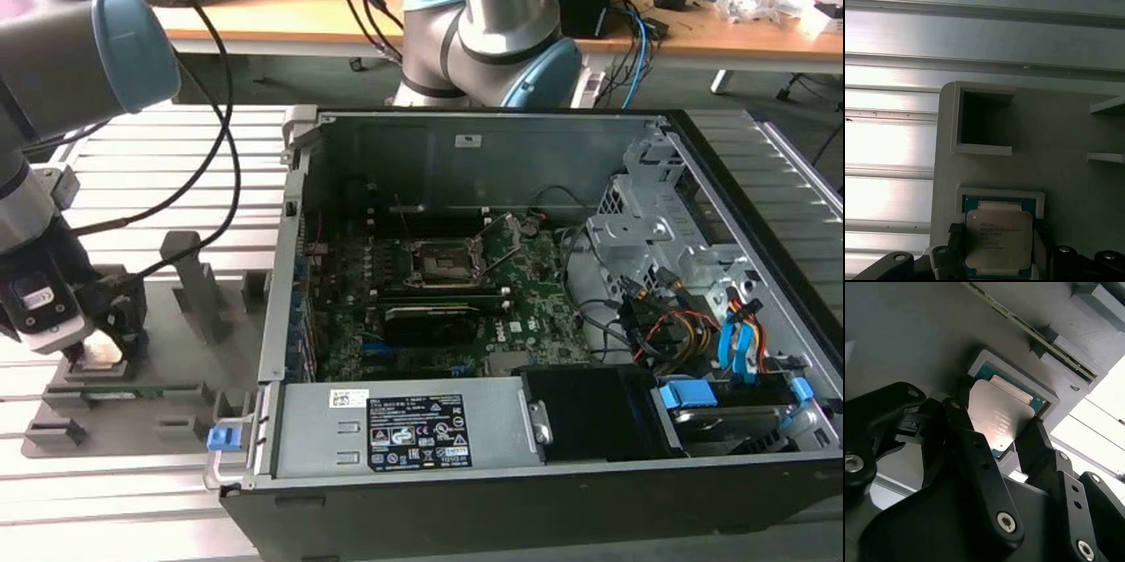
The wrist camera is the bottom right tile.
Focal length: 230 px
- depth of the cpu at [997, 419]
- approximately 14.4 centimetres
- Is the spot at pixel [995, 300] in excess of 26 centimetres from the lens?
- no
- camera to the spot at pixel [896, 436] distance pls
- approximately 9.9 centimetres
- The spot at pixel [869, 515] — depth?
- approximately 6.0 centimetres
